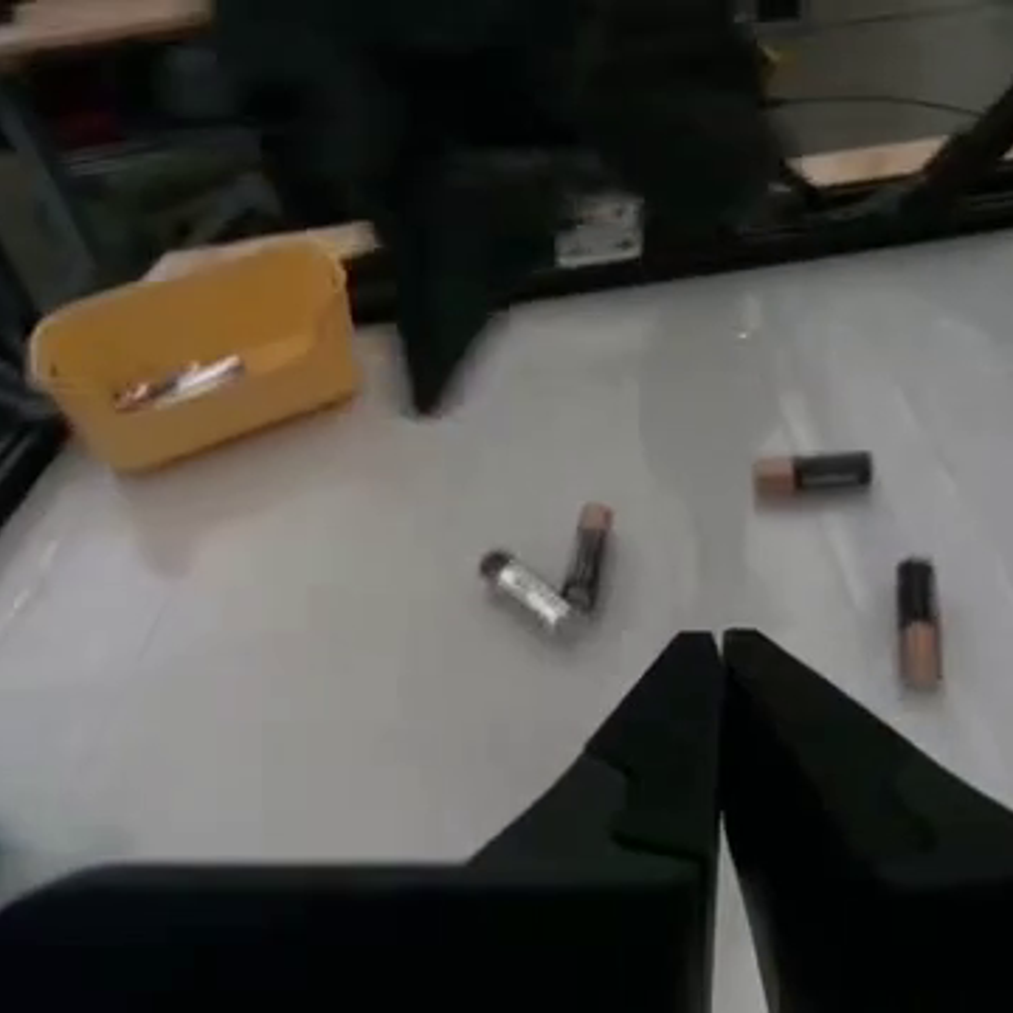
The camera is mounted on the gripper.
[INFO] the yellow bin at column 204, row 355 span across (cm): 14.6
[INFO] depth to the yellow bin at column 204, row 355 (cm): 52.4
